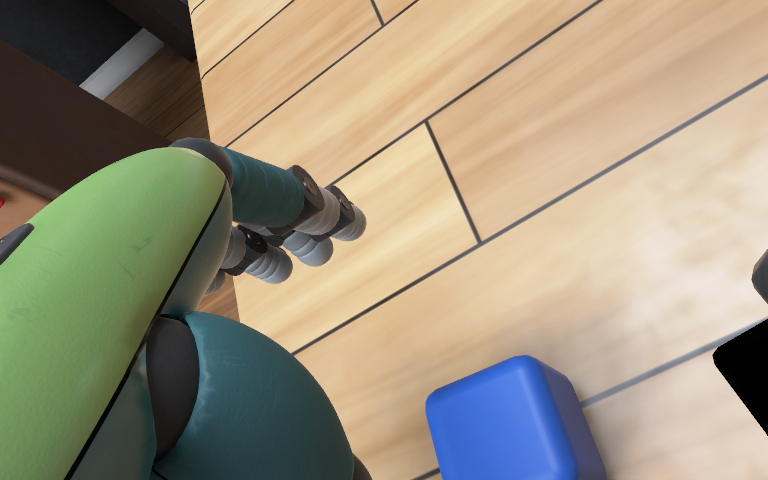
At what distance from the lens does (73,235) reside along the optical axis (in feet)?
0.320

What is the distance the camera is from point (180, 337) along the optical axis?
3.81 inches

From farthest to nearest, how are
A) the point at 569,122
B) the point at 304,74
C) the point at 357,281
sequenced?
1. the point at 304,74
2. the point at 357,281
3. the point at 569,122

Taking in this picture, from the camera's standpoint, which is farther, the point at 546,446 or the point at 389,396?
the point at 389,396

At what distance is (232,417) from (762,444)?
0.203m

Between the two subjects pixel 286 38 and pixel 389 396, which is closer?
pixel 389 396

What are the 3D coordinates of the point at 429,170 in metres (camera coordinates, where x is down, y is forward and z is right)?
(-0.038, 0.343, 0.025)

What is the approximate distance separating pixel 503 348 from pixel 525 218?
0.209ft

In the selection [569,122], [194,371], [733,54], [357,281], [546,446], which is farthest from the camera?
[357,281]

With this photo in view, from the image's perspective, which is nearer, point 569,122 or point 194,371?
point 194,371

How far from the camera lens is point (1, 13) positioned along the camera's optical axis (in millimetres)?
2311

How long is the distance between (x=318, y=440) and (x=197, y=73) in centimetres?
237.6

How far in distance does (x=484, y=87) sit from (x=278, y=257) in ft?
0.573

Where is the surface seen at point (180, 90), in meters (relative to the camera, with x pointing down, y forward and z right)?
(-0.557, 2.313, -0.758)

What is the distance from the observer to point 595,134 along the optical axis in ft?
0.969

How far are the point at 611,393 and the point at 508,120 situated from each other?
0.148 meters

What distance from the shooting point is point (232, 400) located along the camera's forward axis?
3.75 inches

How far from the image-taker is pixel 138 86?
2503 millimetres

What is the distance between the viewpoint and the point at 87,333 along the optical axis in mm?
84

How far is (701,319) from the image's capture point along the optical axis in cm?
24.2

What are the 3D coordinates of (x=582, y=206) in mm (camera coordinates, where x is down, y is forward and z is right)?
(-15, 286, 91)

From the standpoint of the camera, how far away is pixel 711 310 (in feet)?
0.791

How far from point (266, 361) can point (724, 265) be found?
209 millimetres
